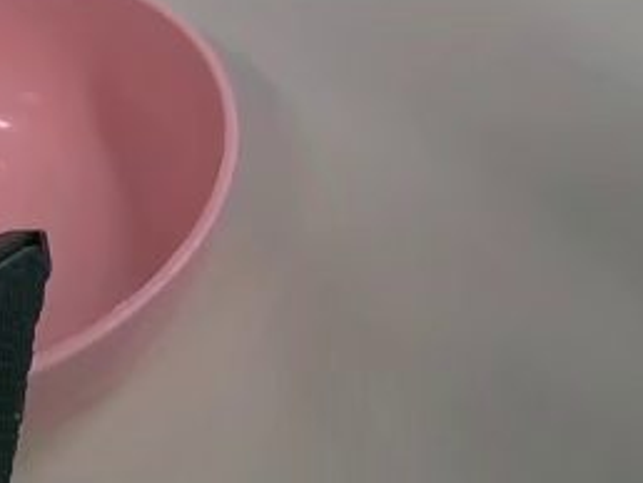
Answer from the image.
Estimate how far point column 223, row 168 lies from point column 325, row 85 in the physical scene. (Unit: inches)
4.0 inches
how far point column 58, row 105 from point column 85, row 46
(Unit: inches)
0.8 inches
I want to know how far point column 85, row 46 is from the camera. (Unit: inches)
10.4 inches
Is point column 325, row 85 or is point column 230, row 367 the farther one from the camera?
Point column 325, row 85
